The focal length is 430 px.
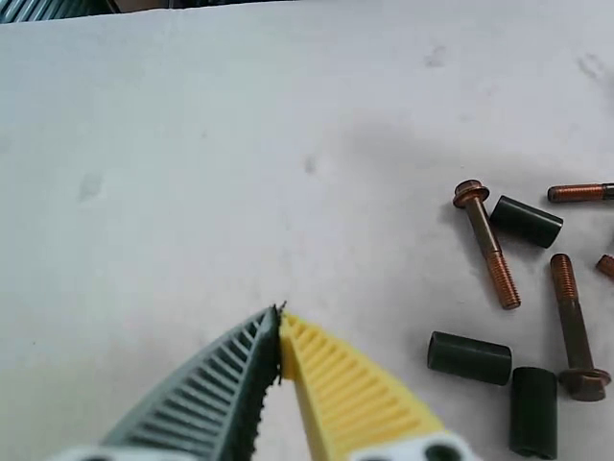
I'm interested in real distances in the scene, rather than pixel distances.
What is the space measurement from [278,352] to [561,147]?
0.246 metres

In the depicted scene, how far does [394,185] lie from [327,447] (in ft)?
0.675

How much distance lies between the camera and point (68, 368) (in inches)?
8.60

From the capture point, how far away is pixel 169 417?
8.5cm

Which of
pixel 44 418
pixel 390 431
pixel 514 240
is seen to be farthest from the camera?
pixel 514 240

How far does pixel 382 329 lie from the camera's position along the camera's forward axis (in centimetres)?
22.0

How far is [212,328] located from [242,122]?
15.2 centimetres

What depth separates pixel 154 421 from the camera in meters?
0.083

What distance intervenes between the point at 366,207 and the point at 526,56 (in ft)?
0.615

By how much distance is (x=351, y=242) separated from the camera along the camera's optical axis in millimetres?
249

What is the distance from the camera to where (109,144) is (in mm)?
303

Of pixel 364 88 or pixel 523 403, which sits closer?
pixel 523 403

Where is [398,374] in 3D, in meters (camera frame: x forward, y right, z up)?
(0.208, 0.043, -0.068)

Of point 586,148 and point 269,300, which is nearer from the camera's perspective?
point 269,300

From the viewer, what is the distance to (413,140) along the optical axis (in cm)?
28.9

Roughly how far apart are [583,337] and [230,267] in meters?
0.179

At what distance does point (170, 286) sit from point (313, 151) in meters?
0.126

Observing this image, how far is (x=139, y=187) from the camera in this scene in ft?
0.919

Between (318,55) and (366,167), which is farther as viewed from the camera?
(318,55)

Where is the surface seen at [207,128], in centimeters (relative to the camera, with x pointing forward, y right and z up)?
(30.6, -7.1, 7.3)

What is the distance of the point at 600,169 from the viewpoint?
0.266m

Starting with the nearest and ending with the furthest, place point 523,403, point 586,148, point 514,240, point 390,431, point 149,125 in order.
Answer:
point 390,431
point 523,403
point 514,240
point 586,148
point 149,125

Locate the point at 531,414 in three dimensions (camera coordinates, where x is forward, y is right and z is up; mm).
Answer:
(181, 93, -76)
